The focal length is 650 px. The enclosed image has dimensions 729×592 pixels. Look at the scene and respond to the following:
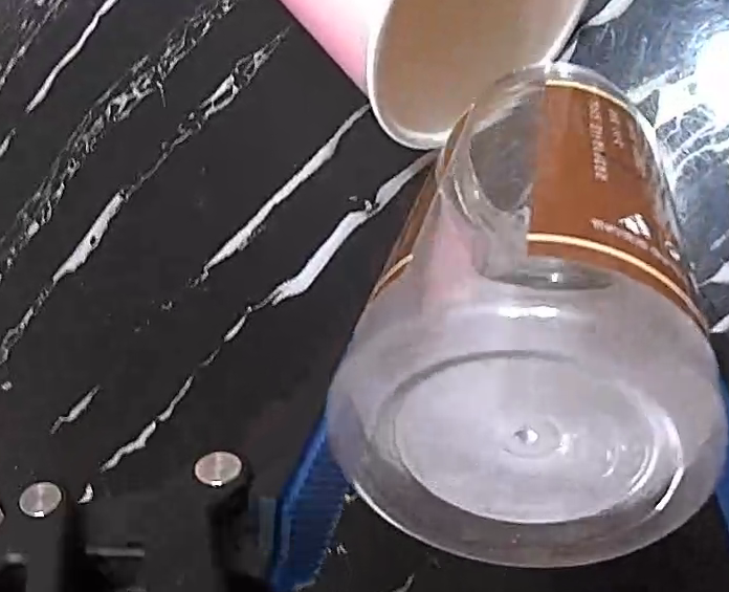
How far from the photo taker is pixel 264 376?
0.785ft

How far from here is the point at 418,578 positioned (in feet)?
0.699

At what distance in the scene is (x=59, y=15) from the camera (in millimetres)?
313

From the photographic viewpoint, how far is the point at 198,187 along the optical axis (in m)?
0.257

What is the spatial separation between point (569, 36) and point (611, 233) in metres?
0.133

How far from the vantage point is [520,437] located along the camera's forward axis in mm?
83

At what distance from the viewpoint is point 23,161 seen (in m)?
0.311

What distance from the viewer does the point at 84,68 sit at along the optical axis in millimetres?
296

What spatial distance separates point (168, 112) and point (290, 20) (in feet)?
0.226

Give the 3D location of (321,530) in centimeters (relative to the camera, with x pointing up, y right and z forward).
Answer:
(-3.6, -0.8, 9.5)

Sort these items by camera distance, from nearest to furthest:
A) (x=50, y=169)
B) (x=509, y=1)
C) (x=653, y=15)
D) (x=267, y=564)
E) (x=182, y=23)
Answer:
(x=267, y=564) < (x=509, y=1) < (x=653, y=15) < (x=182, y=23) < (x=50, y=169)

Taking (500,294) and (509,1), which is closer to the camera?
(500,294)

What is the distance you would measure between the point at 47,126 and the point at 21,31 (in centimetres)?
8.1

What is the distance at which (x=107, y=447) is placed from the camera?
10.74 inches

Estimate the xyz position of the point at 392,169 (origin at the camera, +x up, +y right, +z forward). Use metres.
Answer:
(0.044, 0.009, 0.222)

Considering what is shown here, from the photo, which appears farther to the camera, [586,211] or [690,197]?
[690,197]

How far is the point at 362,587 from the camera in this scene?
0.221 metres

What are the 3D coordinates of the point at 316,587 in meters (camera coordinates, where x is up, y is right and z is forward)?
(-0.111, -0.024, 0.229)

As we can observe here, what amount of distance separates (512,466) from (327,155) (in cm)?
16.9

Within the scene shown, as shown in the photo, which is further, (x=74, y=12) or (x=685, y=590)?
(x=74, y=12)

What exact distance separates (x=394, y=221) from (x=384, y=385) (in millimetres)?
139

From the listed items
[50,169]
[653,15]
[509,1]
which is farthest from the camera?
[50,169]

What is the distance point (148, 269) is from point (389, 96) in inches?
6.08
